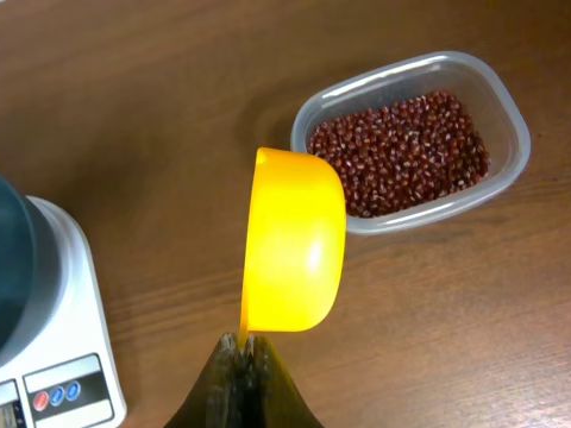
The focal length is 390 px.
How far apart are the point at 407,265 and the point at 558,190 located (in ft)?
0.485

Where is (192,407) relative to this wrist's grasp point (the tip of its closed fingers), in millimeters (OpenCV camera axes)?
(-6, -4, -35)

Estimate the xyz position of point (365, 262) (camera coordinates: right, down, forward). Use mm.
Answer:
(68, 42, 342)

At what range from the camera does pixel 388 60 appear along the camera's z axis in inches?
15.40

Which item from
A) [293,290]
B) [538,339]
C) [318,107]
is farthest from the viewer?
[538,339]

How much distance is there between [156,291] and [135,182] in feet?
0.357

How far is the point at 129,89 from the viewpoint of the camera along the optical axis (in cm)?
39.0

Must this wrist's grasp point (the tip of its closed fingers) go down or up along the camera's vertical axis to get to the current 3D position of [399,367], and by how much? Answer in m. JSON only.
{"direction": "down", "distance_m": 0.090}

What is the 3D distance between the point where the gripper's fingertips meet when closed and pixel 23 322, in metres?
0.221

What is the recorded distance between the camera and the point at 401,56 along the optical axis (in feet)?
1.286

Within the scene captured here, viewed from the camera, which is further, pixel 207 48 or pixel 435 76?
pixel 207 48

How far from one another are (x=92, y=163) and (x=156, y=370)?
0.209 metres

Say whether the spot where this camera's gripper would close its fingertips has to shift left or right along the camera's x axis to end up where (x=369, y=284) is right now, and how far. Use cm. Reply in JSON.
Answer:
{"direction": "right", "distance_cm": 8.0}

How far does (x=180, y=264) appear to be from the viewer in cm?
34.3

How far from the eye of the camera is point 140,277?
341 mm

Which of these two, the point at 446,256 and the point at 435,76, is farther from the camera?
the point at 446,256

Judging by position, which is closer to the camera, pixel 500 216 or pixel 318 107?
pixel 318 107

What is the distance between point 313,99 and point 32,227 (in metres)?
0.221

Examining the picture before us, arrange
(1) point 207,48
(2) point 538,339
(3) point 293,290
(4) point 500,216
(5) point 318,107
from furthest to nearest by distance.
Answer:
(1) point 207,48, (4) point 500,216, (2) point 538,339, (5) point 318,107, (3) point 293,290

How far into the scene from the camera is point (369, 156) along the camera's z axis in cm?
31.5

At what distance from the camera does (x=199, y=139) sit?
1.228ft

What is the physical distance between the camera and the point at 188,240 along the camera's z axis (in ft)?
1.144

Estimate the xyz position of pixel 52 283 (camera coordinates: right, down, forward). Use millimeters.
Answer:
(-173, 52, 271)

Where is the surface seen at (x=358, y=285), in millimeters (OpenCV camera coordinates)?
(61, 61, 337)

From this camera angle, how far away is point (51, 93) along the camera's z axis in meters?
0.392

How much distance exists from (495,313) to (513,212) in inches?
3.50

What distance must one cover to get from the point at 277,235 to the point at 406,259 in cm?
27.3
